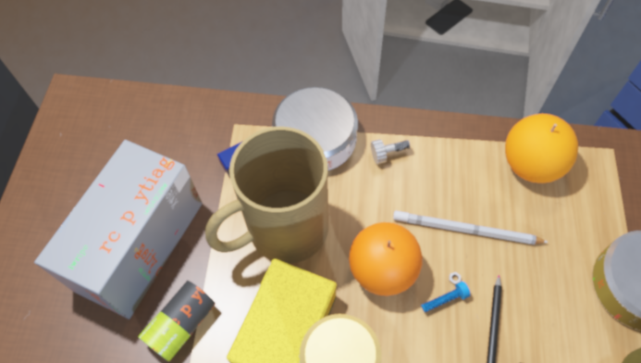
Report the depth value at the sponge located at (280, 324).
474 millimeters
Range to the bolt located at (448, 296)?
508 millimeters
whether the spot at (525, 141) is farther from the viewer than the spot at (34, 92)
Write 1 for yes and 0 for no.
0
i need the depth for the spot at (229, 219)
560 millimeters
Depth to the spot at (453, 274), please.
524 millimeters
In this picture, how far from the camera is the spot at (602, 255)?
512 millimeters
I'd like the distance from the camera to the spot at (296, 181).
549 millimeters
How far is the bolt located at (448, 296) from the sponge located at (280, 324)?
151 millimeters
